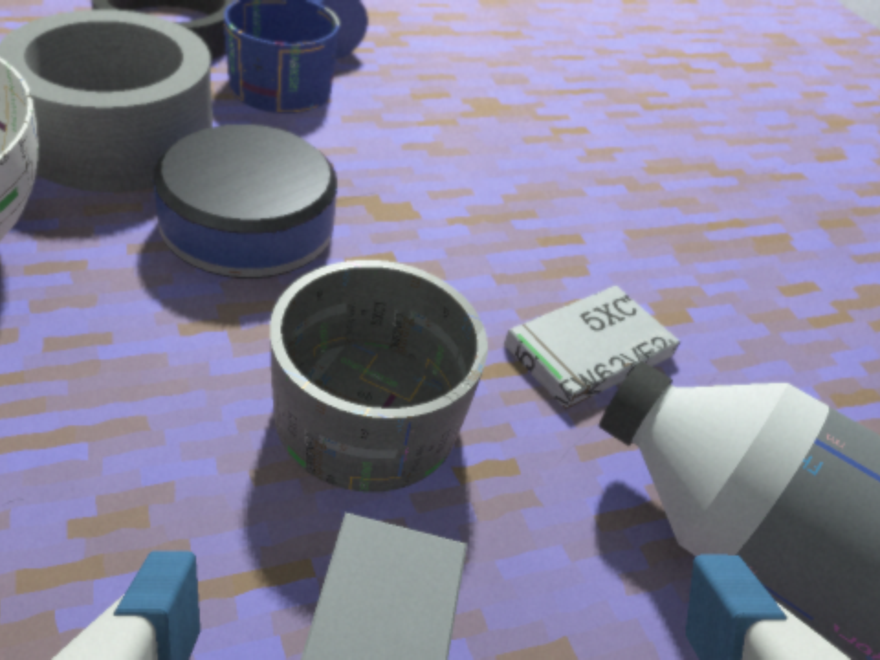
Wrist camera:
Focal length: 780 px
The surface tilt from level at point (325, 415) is 89°.
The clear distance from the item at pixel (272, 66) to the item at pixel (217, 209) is 7 centimeters.
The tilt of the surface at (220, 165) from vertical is 90°.
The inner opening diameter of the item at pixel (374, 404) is 7 centimeters.
